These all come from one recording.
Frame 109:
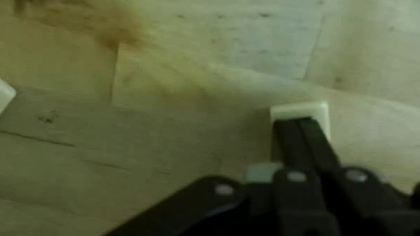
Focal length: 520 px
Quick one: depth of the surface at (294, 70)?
16.6 centimeters.
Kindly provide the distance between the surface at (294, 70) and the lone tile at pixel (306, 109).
1.4 centimeters.
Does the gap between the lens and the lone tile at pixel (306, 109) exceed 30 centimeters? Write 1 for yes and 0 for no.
0
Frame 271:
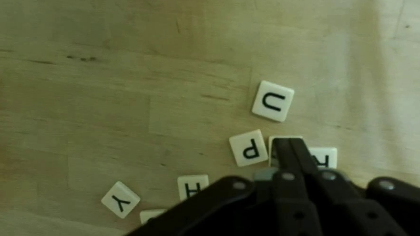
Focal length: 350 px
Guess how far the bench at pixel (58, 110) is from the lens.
21.6 centimeters.
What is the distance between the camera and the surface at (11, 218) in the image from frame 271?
24.4 centimeters.
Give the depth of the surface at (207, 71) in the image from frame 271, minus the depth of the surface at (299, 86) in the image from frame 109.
2.6 centimeters.
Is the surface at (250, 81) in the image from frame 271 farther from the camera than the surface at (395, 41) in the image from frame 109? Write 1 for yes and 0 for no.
1
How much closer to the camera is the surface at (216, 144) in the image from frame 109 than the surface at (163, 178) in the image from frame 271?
3.8 centimeters.
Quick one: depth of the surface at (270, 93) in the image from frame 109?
17.0 centimeters.
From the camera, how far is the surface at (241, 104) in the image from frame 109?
17.2 centimeters.
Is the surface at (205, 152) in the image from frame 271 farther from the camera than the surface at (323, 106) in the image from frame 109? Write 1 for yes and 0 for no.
1
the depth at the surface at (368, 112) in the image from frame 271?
18.6 centimeters.
